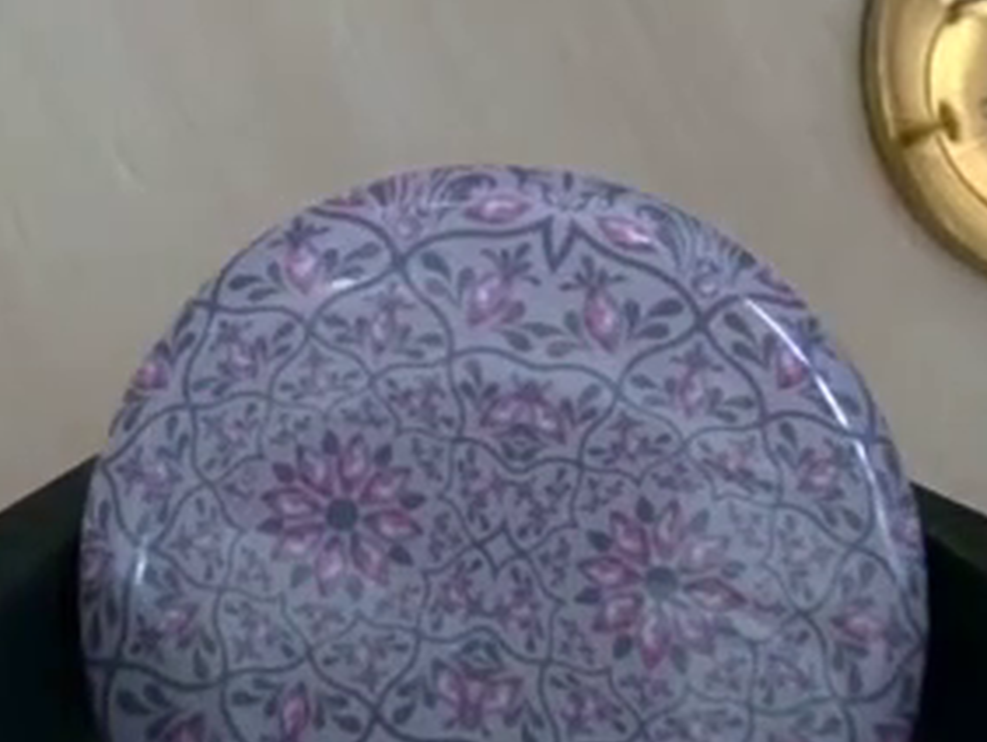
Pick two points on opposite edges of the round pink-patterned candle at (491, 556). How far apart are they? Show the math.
Physical size ≈ 6.0 cm
Opposite edges: (82, 556), (922, 556)
Apparent size = 922 - 82 = 840 px
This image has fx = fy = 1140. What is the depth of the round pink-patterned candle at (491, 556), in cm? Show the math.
Distance from the camera = focal length · physical size / apparent size = 1140 · 6.0 / 840 = 8.1 cm
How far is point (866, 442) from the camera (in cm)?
8.0
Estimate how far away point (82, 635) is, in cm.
8.3
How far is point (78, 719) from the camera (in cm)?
8.6
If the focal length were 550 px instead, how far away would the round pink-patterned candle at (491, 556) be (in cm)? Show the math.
Distance from the camera = focal length · physical size / apparent size = 550 · 6.0 / 840 = 3.9 cm
